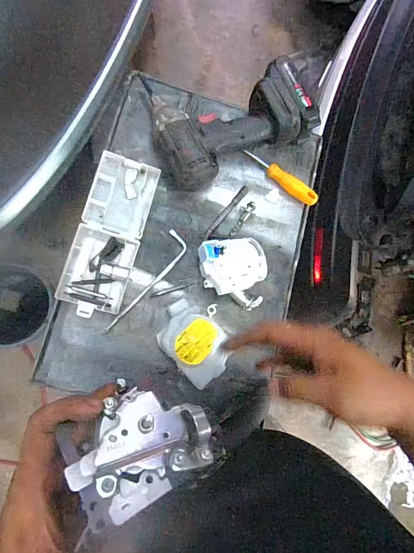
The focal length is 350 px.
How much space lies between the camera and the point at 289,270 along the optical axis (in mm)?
539

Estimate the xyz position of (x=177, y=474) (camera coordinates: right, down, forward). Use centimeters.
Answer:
(-2.0, 13.6, 24.1)

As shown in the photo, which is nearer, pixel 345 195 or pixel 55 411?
pixel 55 411

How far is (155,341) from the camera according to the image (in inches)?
19.35

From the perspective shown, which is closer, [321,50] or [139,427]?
[139,427]

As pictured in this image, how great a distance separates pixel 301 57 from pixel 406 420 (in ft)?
5.62

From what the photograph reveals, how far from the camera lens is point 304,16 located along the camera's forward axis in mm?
1570

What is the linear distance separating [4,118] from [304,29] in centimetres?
136.1

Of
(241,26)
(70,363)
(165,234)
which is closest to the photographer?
(70,363)

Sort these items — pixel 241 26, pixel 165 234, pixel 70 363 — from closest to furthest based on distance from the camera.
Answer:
pixel 70 363, pixel 165 234, pixel 241 26

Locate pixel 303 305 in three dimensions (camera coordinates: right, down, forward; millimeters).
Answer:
(317, 95, 1140)

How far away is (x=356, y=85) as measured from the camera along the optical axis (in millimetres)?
1031

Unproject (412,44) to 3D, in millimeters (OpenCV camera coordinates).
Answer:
(584, -658, 989)

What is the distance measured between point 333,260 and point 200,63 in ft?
3.51

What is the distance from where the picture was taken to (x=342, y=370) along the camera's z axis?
0.29 metres

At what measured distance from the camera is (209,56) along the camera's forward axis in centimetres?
157.1

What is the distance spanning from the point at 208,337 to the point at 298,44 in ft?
5.49

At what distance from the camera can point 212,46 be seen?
1.57 m

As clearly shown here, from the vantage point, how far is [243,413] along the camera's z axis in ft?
1.48

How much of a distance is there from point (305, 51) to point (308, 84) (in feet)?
0.44

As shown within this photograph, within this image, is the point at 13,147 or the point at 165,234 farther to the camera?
the point at 13,147

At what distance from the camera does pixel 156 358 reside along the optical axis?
0.49 m

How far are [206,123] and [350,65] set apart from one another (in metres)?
0.89
